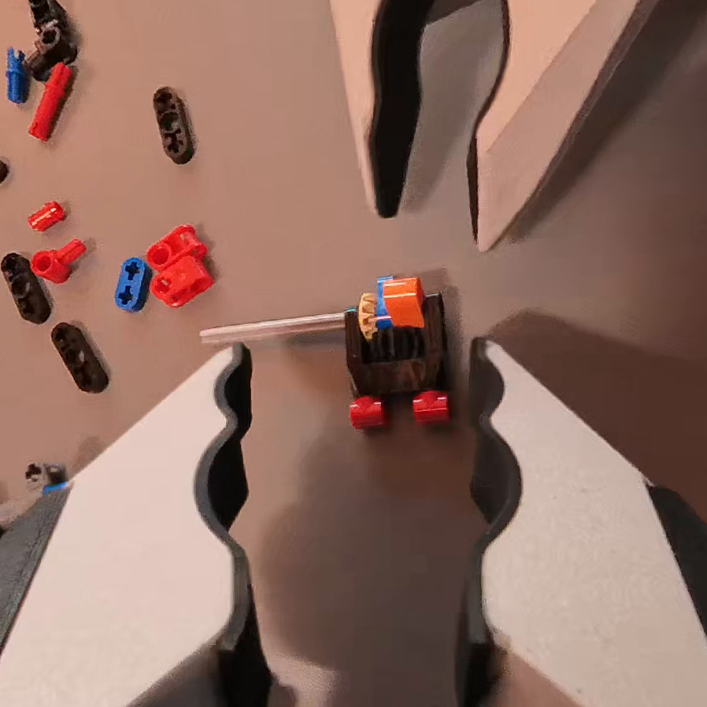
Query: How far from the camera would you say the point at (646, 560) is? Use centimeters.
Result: 7.7 cm
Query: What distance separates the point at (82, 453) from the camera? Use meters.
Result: 0.179 m
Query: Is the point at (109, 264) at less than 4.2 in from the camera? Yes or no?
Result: no
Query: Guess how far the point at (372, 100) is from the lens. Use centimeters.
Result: 13.9 cm
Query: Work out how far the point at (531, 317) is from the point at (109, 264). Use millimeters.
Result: 122 mm
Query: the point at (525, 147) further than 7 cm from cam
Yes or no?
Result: yes
